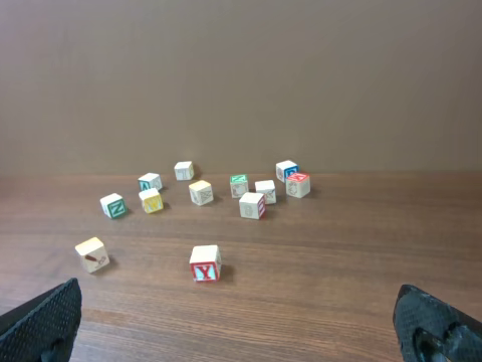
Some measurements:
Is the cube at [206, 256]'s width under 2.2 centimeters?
no
